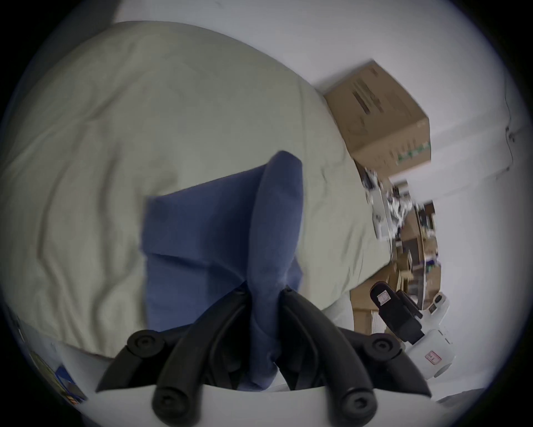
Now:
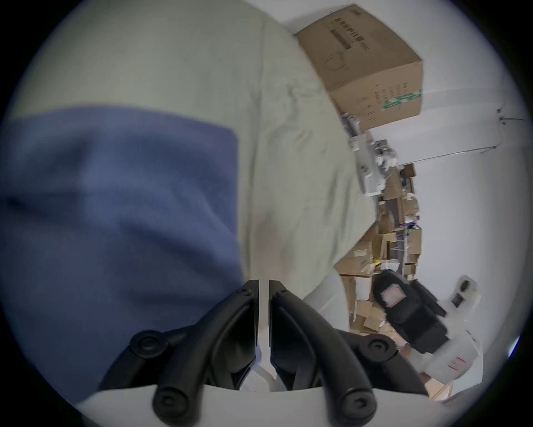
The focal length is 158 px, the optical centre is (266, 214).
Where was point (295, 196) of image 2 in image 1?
[323, 247]
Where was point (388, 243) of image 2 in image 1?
[405, 279]
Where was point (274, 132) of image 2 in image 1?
[313, 210]
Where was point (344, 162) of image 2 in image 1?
[359, 217]
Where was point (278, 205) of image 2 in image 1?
[314, 252]
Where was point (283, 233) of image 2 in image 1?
[316, 267]
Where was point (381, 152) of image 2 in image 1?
[398, 197]
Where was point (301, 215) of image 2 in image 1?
[325, 258]
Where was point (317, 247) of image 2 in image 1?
[335, 278]
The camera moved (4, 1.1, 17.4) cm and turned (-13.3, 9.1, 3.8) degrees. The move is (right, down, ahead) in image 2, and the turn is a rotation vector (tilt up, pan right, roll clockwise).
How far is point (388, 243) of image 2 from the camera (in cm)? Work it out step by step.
Match in image 1: (405, 279)
Lens distortion: too large to triangulate
Depth: about 130.9 cm
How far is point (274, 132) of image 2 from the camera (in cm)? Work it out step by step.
Match in image 1: (313, 210)
Lens distortion: too large to triangulate
Depth: about 19.7 cm
